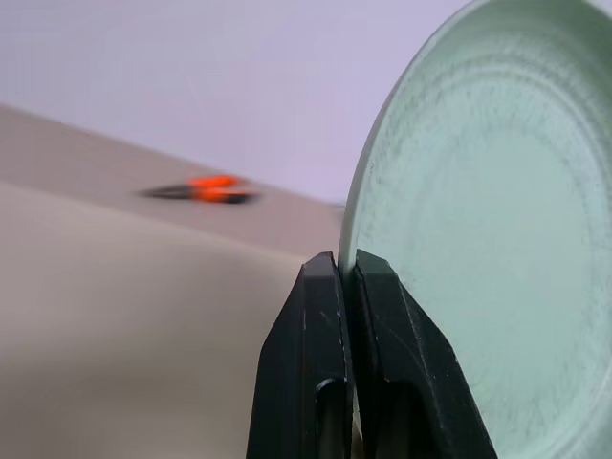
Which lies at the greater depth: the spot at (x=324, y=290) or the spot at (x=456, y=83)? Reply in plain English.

the spot at (x=456, y=83)

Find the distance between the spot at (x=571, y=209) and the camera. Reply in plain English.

Approximately 167mm.

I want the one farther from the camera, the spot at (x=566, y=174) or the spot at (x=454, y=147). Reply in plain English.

The spot at (x=566, y=174), by depth.

